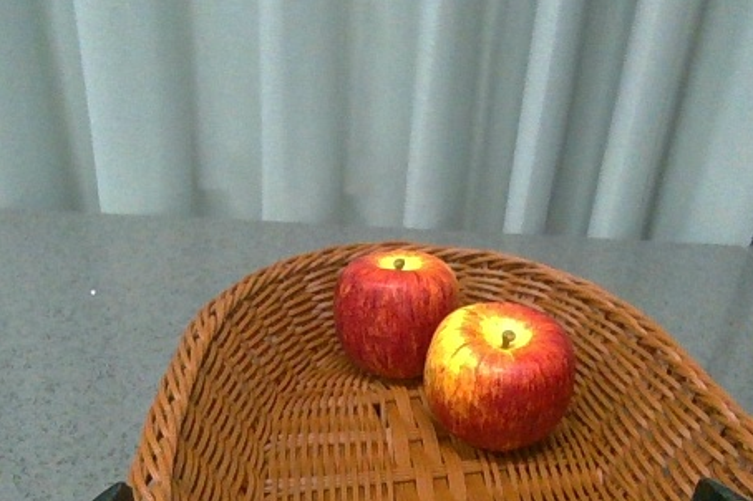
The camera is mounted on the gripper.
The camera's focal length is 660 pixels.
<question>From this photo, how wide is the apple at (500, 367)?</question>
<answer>6.7cm</answer>
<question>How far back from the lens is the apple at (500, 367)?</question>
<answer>29.2cm</answer>
